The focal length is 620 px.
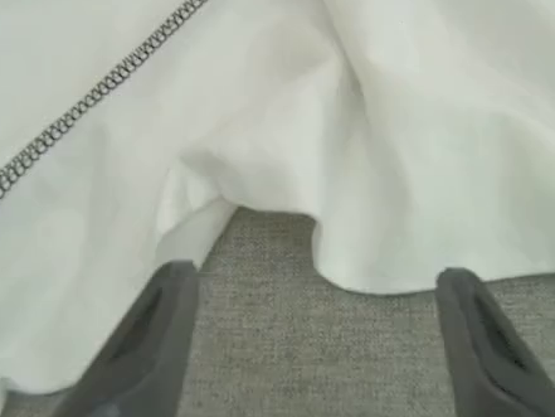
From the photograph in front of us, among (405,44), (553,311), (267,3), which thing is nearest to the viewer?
(553,311)

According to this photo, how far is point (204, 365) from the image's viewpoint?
0.14m

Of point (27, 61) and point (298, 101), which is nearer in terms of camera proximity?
point (298, 101)

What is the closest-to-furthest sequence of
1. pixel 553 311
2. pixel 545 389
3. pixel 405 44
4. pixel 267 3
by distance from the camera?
pixel 545 389 < pixel 553 311 < pixel 405 44 < pixel 267 3

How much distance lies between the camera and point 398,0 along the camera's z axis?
0.560 ft

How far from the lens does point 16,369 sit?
0.479 feet

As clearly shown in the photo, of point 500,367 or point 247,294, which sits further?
point 247,294

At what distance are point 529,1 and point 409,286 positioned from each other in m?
0.09

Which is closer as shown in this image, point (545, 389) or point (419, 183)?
point (545, 389)

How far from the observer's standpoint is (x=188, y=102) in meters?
0.17

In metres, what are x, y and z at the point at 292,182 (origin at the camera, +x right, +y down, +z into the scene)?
(0.004, -0.006, 0.139)

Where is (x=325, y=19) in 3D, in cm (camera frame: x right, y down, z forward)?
(1.4, -5.4, 17.9)

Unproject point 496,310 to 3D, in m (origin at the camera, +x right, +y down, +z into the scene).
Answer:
(0.033, 0.015, 0.093)

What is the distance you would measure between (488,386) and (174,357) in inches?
1.70

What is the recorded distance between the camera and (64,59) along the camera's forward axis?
0.20m

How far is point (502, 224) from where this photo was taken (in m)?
0.14

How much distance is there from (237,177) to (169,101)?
0.154 ft

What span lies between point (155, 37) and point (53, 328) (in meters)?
0.09

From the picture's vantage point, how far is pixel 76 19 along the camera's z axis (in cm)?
20.5

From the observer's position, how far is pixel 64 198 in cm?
16.8

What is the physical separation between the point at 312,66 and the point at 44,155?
79mm

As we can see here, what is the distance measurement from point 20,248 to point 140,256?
0.04 m

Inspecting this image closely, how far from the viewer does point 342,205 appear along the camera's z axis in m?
0.15
